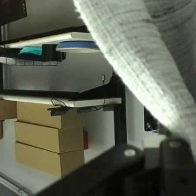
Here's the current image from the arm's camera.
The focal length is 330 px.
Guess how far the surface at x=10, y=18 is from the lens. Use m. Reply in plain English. It's 2.12 metres away.
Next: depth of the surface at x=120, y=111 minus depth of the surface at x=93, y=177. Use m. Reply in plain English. It's 1.61 metres farther away.
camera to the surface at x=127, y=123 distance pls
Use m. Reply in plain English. Maybe 1.76 metres.
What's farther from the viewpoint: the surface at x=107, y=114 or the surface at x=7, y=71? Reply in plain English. The surface at x=7, y=71 is deeper.
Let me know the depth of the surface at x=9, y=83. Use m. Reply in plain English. About 2.95 metres from the camera.
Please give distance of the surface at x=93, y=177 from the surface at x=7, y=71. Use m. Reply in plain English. Best guess: 2.99 metres.
